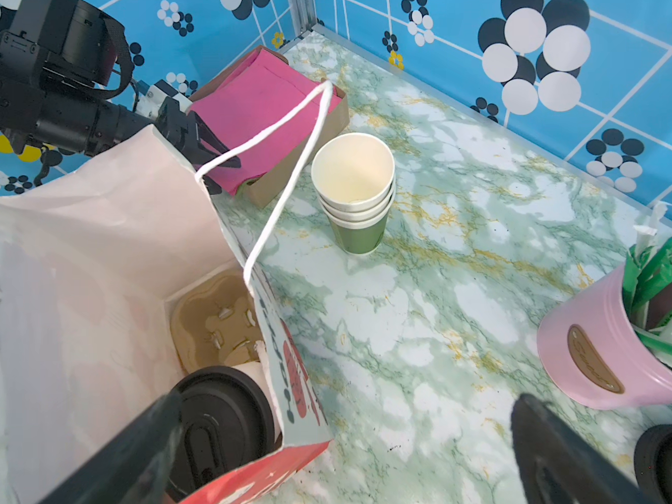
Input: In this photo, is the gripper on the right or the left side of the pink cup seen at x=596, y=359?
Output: left
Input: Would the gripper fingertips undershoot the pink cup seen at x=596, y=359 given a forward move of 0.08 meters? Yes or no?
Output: yes
